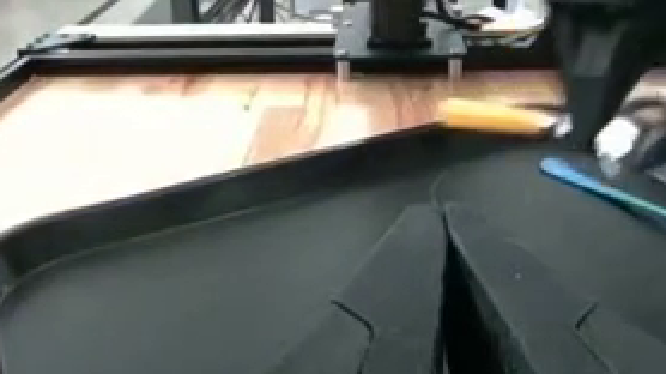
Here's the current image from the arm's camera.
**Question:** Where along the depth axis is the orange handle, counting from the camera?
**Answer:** 0.597m.

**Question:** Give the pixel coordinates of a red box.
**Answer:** Red box not found.

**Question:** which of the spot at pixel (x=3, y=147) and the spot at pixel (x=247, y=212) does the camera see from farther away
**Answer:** The spot at pixel (x=3, y=147).

